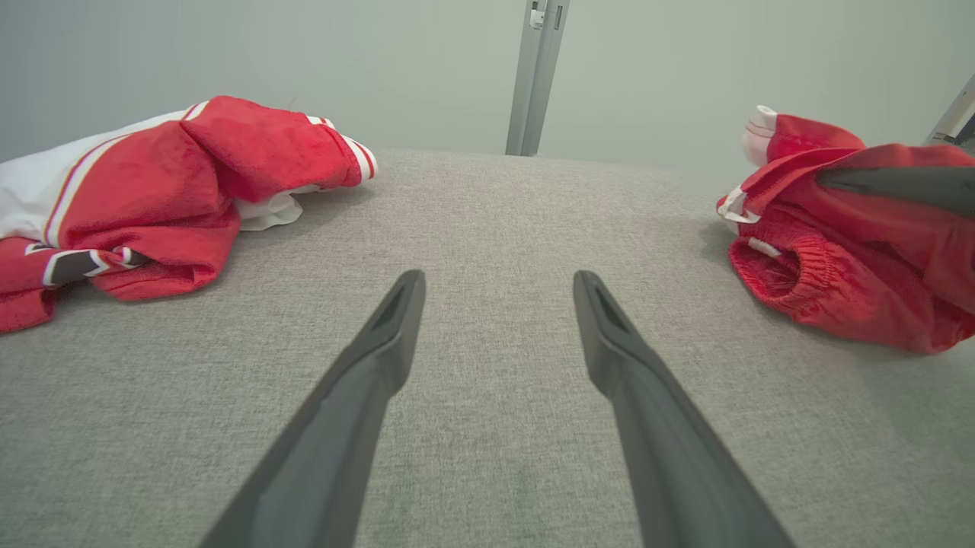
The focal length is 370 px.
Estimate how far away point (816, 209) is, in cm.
22.5
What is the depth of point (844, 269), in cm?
21.0
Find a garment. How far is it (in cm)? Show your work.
Position in the image: (838, 259)
Opposite edges: (832, 334), (870, 147)
Size in pixels = sqrt((870 - 832)^2 + (334 - 147)^2) = 191 px
True size: about 11.1 cm
Distance from the camera = focal length * true size / size in pixels = 370 * 11.1 / 191 = 21.5 cm
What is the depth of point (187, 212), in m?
0.184
